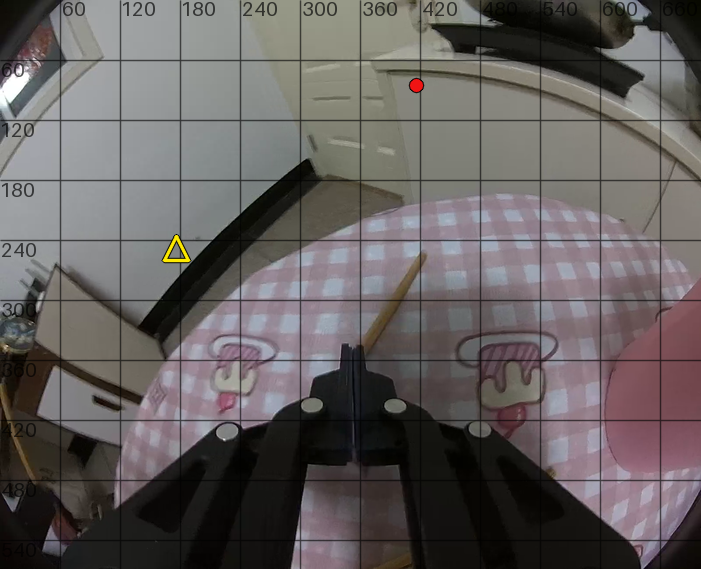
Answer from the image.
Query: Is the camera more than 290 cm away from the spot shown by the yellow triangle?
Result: No.
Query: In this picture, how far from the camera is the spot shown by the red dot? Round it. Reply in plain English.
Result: From the look of it, the spot shown by the red dot is 27 cm from the camera.
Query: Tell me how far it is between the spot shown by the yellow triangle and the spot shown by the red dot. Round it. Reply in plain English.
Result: Measured in 3D, the distance from the spot shown by the yellow triangle to the spot shown by the red dot is 132 cm.
